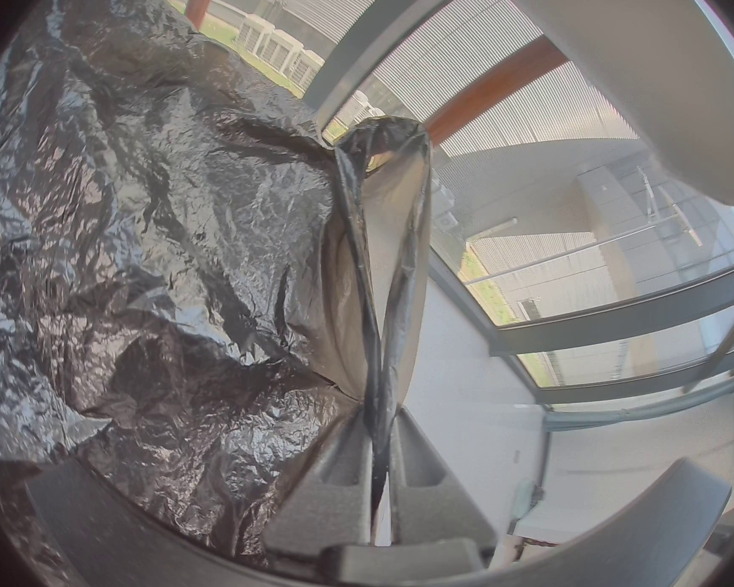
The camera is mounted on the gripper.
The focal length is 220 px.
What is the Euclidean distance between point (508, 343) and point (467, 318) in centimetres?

32.0 centimetres

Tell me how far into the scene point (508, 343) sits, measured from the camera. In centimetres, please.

108.1 centimetres

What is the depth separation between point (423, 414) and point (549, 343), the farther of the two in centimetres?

15.9 centimetres

